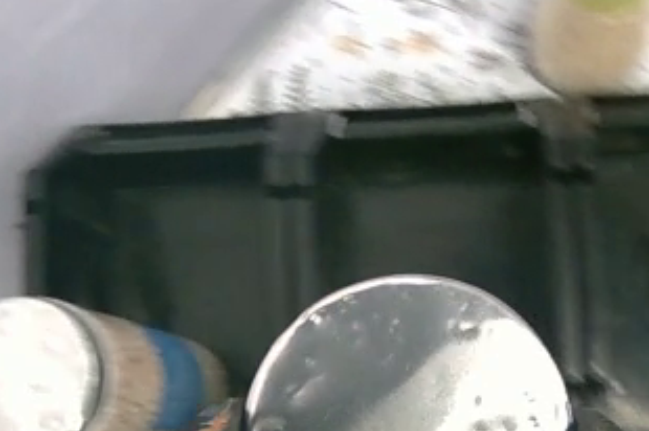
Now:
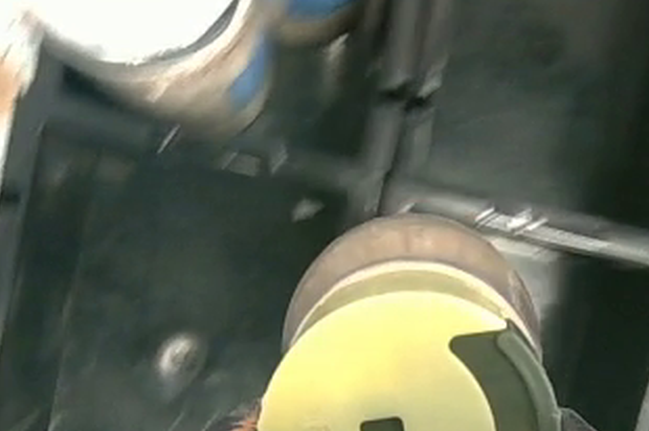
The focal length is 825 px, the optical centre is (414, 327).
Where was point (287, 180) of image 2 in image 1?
out of view
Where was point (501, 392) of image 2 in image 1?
moved
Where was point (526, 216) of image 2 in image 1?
out of view
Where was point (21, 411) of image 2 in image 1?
out of view
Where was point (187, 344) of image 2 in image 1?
out of view
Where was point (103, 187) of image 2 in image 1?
out of view
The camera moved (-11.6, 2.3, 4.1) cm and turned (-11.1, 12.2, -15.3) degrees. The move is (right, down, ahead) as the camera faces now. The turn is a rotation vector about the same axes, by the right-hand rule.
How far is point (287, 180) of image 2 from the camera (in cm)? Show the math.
Same point in image 1: out of view, so can't triangulate
Depth by eye ≈ 27.4 cm
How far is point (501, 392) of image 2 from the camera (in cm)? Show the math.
Same point in image 1: it moved, so can't triangulate
Depth by eye ≈ 12.2 cm
